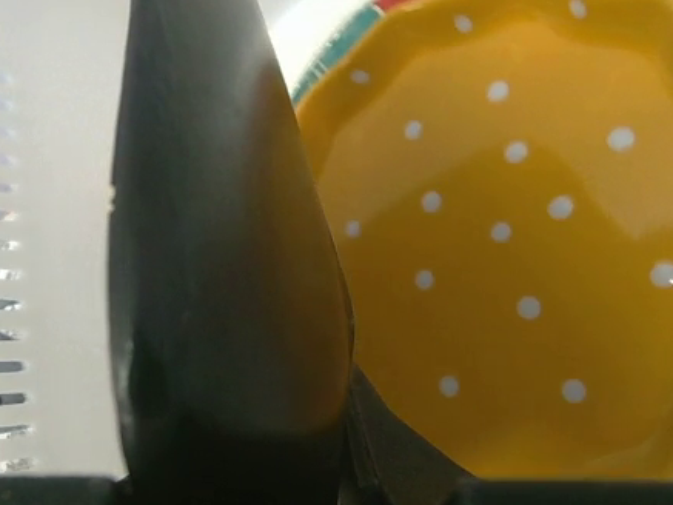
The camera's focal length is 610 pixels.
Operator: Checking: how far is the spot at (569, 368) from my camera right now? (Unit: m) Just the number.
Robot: 0.184
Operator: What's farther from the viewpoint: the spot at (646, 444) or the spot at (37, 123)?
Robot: spot at (37, 123)
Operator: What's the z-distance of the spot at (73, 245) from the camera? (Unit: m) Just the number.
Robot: 0.241
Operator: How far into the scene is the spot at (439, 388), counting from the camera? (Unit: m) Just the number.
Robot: 0.209
